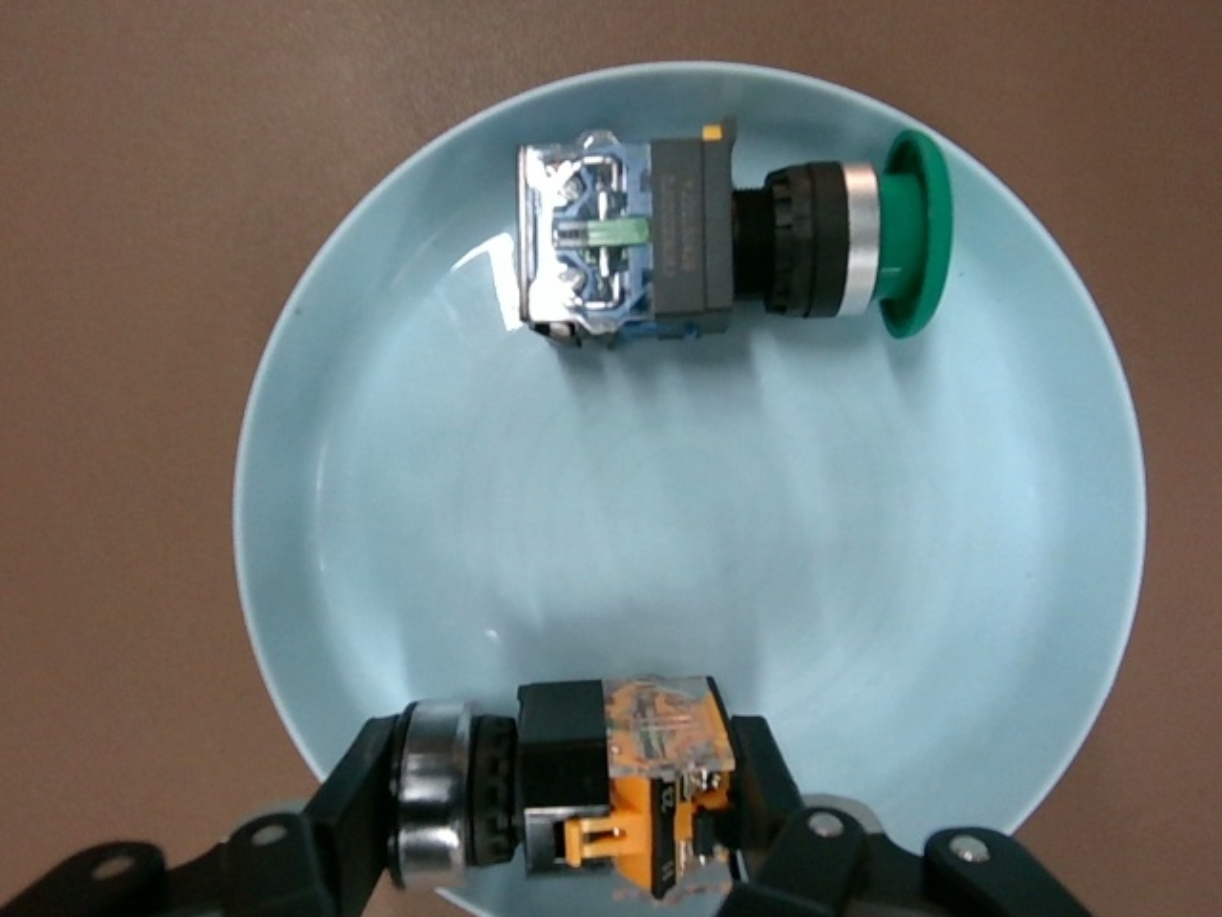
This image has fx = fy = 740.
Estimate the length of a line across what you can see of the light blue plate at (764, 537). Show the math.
Physical size ≈ 18.0 cm
Edges: (254, 386), (1143, 495)
Apparent size = √((1143 − 254)² + (495 − 386)²) = 896 px
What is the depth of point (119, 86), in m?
0.166
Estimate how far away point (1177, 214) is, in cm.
16.1
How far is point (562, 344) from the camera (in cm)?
16.4
